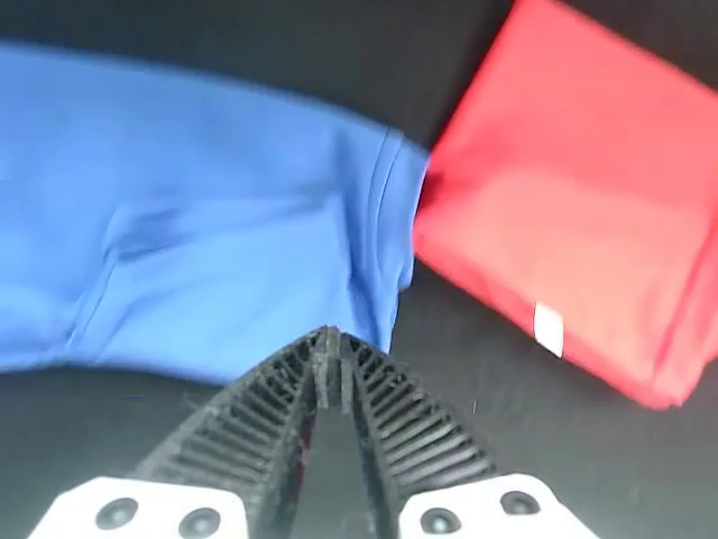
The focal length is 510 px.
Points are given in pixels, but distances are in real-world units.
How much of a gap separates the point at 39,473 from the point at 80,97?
183mm

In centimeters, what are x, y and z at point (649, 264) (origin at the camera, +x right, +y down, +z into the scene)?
(14.6, 0.1, 25.3)

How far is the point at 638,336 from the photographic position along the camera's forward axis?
24.9 cm

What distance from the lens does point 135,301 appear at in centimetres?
24.3

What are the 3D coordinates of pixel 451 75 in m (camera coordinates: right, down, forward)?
(0.049, -0.094, 0.258)

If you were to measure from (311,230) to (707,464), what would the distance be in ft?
0.803

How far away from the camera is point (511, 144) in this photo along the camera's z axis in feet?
0.820

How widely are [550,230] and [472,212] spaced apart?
0.039 m

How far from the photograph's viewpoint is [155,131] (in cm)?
24.7

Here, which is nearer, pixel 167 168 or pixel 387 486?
pixel 387 486

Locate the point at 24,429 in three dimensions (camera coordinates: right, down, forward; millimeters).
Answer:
(-160, 81, 247)

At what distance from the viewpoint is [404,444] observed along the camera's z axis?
8.9 cm

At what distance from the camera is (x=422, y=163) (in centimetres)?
25.1

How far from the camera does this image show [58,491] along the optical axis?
0.249 m

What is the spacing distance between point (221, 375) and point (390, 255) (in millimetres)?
101

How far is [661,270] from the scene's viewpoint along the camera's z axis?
25.3cm

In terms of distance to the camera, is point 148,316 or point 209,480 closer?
point 209,480

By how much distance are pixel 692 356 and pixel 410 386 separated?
0.215m

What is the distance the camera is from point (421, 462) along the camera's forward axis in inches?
3.37

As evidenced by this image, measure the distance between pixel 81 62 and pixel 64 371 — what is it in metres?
0.149

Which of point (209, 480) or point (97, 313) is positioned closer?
point (209, 480)
